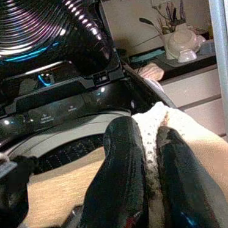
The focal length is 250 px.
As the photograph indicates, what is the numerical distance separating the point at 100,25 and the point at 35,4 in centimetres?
18.7

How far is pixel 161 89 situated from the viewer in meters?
0.631

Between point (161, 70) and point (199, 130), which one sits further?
point (161, 70)

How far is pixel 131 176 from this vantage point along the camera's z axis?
0.064 meters

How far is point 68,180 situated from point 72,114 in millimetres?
420

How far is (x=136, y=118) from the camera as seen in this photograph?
9.8cm

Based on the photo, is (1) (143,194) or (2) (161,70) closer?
(1) (143,194)

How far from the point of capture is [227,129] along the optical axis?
1.295 ft

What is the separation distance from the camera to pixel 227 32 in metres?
0.327

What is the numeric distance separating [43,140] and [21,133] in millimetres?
77

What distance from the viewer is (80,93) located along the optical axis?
2.631 feet

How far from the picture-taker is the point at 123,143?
7.5 cm

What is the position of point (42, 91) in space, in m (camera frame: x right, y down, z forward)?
(-0.232, -0.073, 0.810)

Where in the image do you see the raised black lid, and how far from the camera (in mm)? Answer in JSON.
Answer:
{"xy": [23, 23], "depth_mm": 699}

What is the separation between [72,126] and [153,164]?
762mm

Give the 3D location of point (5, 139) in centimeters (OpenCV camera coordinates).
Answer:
(-35.3, 8.4, 82.1)

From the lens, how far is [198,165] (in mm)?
70

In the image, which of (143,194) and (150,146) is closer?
(143,194)
